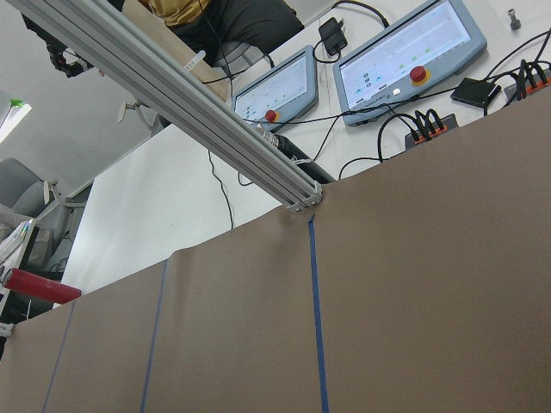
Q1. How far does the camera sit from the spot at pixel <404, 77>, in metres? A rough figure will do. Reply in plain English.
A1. The spot at pixel <404, 77> sits 0.79 metres from the camera.

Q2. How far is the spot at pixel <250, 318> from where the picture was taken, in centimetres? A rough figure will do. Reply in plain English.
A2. Relative to the camera, the spot at pixel <250, 318> sits at a depth of 67 centimetres.

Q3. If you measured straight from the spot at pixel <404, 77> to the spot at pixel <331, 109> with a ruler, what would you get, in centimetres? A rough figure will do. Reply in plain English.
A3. Taking depth into account, the spot at pixel <404, 77> and the spot at pixel <331, 109> are 20 centimetres apart.

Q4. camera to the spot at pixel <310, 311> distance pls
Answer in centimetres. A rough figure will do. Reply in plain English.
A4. The distance between the lens and the spot at pixel <310, 311> is 60 centimetres.

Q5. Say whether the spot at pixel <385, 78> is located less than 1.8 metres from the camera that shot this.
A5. Yes.

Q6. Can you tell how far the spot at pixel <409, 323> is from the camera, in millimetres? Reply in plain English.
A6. The spot at pixel <409, 323> is at a depth of 496 millimetres.

